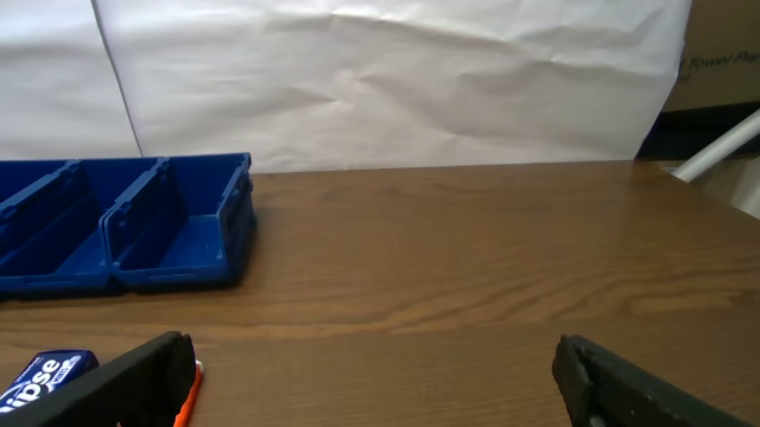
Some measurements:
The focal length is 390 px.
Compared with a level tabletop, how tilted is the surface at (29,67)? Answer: 89°
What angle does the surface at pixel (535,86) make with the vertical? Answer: 3°
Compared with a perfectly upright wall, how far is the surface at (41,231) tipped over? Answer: 0°
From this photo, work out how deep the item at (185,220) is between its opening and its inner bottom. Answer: 8.2 cm
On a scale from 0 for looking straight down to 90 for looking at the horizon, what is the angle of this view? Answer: 61°
